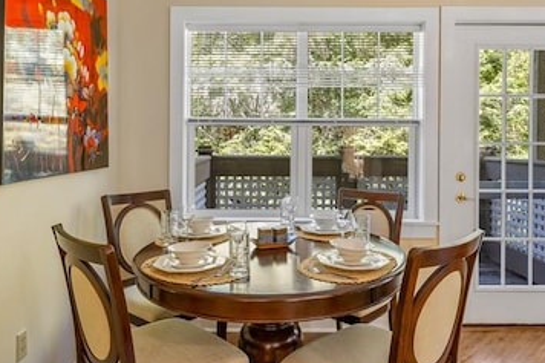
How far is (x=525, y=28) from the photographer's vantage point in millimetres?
3135

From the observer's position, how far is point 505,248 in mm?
3329

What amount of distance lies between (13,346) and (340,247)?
1433 mm

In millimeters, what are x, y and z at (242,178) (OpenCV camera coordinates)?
(-210, -30, 3386)

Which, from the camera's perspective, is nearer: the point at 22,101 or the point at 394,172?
the point at 22,101

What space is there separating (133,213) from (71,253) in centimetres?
115

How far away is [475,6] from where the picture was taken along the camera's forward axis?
3085 mm

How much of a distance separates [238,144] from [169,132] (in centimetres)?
48

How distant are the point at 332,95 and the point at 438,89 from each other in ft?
2.35

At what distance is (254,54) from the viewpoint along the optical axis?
323 centimetres

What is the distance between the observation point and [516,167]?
3.26 m

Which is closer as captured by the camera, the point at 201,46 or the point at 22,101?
the point at 22,101

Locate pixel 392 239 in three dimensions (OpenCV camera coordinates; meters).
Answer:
(0.69, 0.32, 2.73)

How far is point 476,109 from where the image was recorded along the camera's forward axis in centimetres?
320

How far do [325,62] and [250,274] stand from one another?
1863 mm

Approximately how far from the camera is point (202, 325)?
3.31 metres

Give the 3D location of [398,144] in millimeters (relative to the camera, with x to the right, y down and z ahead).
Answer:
(886, -264, 3294)

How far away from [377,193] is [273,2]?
1.45m

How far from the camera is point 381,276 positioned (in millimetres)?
1828

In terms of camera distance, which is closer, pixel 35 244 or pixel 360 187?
pixel 35 244

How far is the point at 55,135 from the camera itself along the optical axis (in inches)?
88.6
